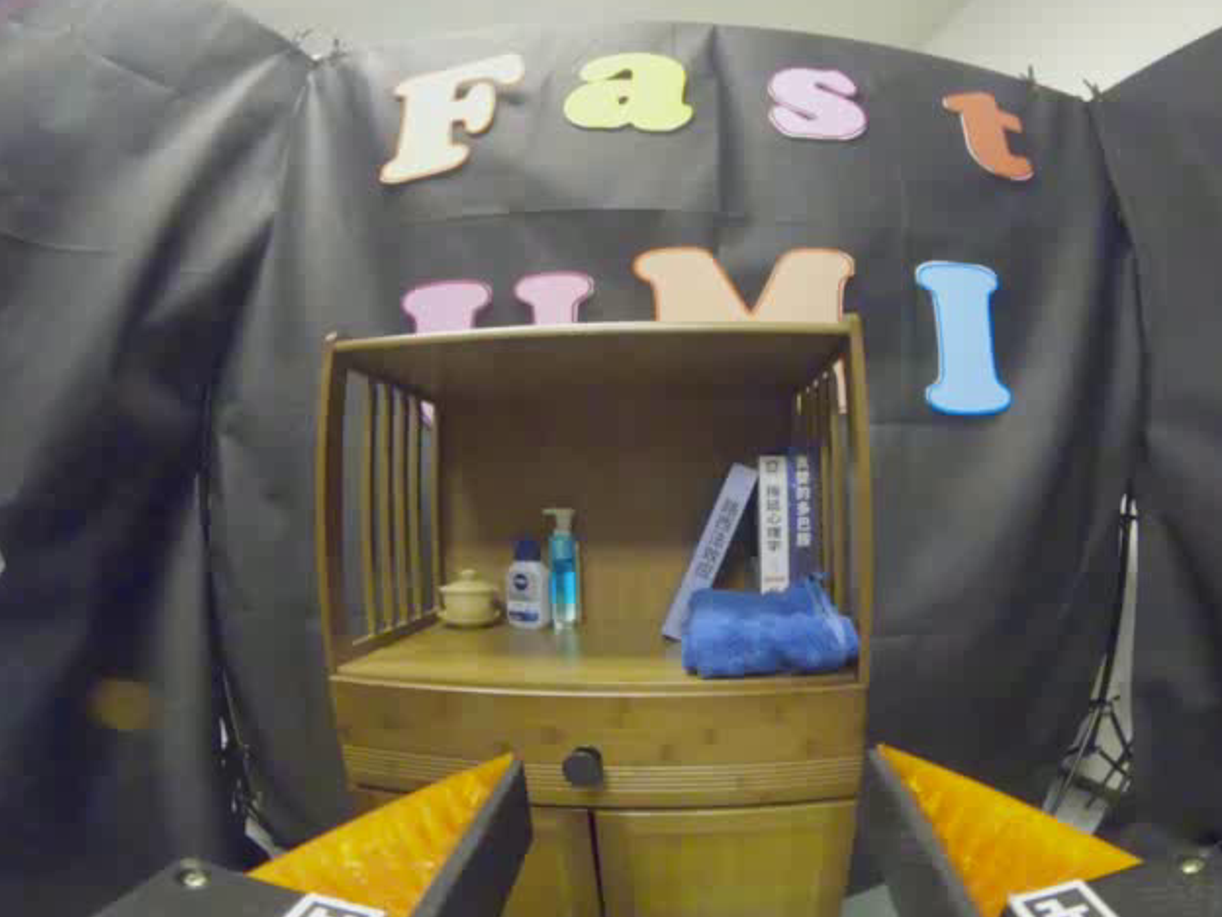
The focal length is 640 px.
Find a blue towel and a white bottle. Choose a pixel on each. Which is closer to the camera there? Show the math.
Blue towel: at (764, 633), depth: about 60.1 cm
White bottle: at (529, 588), depth: about 85.6 cm
Compare the depths: 60.1 < 85.6
Answer: blue towel
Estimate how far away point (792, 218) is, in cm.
95.6
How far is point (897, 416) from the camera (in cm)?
99.1
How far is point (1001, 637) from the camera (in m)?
1.017
